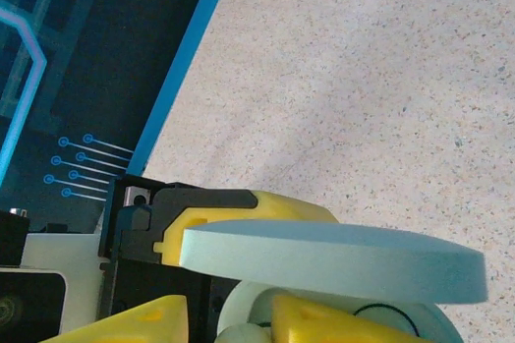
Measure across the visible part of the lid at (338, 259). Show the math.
Actual size: about 5.3 cm
Edges: (183, 240), (485, 277)
Size in the image = sqrt((485 - 183)^2 + (277 - 240)^2) = 304 px
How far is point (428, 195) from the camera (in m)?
0.355
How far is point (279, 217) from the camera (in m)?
0.111
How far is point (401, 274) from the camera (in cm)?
5.7
